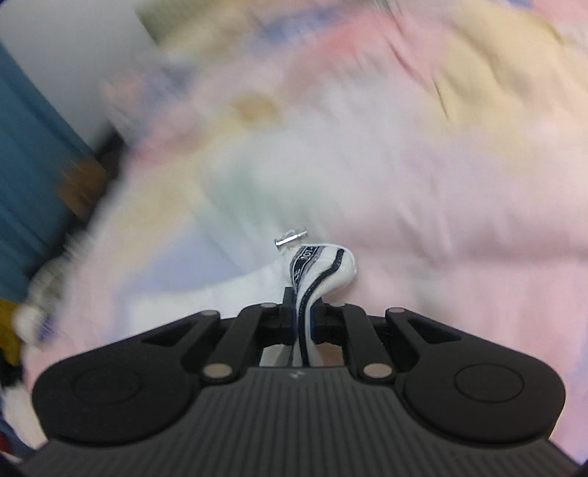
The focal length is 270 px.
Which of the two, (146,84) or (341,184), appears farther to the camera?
(146,84)

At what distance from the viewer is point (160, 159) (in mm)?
542

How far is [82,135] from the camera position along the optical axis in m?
1.274

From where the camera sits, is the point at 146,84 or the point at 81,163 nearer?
the point at 146,84

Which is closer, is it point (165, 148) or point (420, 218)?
point (420, 218)

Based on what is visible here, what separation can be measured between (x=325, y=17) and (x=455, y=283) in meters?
0.523

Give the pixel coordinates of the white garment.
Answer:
(319, 268)

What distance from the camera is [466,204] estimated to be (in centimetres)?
15.9

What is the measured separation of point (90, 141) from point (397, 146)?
1.848 m

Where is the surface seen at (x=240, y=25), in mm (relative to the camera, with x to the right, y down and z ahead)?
(-138, -475, 503)

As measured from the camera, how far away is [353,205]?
0.210m

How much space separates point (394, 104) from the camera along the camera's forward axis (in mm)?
281

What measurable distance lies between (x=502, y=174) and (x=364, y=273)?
12.9 cm

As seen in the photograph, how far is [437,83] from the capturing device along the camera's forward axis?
0.878 ft

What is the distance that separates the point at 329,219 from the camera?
21.8 centimetres

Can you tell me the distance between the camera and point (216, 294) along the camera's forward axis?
0.257m

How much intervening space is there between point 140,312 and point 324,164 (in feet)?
0.896

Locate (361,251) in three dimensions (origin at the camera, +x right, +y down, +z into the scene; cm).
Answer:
(4.5, 1.6, 19.9)
